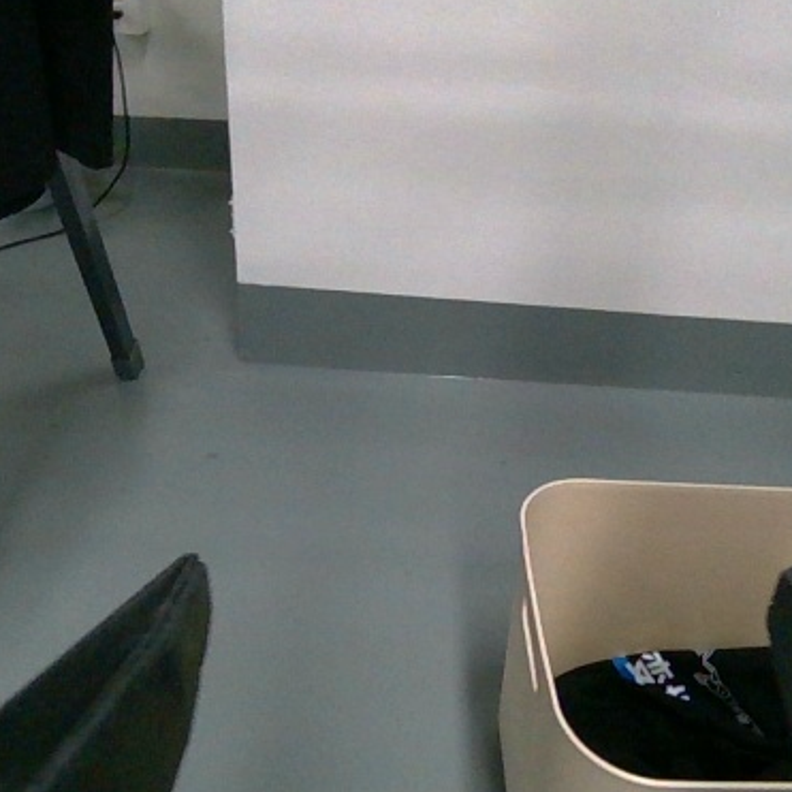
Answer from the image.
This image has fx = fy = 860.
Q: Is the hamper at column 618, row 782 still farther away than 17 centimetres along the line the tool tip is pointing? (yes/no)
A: yes
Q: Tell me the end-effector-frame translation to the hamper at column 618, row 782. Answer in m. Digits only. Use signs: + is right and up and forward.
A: +0.108, -0.332, +0.227
